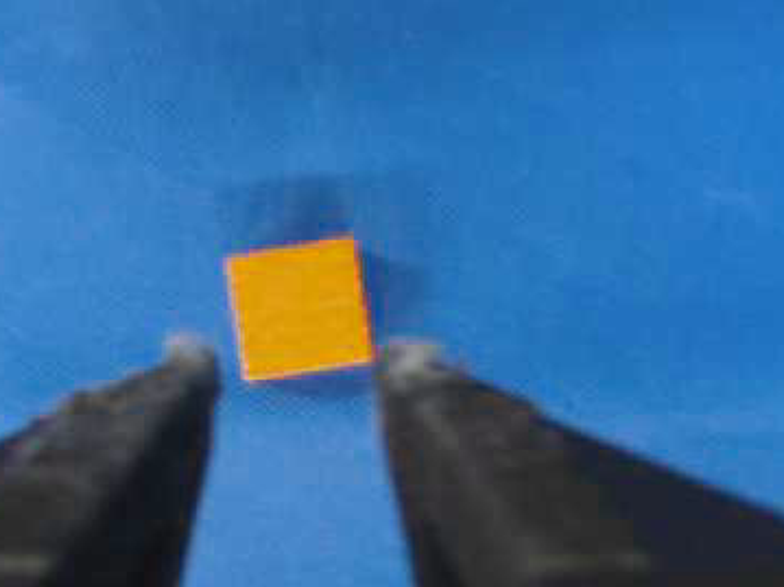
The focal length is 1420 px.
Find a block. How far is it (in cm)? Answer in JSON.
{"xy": [298, 293], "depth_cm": 27.6}
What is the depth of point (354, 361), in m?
0.275
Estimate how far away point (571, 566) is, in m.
0.090
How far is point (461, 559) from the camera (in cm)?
9.3
